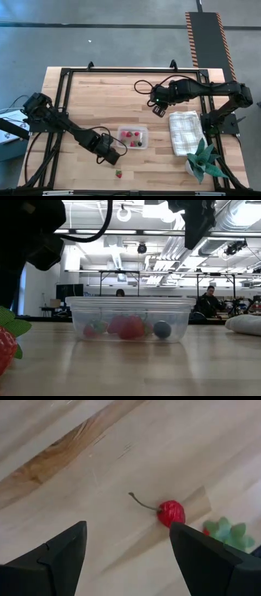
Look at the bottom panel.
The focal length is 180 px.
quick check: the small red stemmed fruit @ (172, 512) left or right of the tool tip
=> The side of the gripper that the small red stemmed fruit @ (172, 512) is on is the right.
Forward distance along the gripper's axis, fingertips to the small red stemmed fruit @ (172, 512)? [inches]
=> To be level with the small red stemmed fruit @ (172, 512), the gripper must still advance 1.1 in.
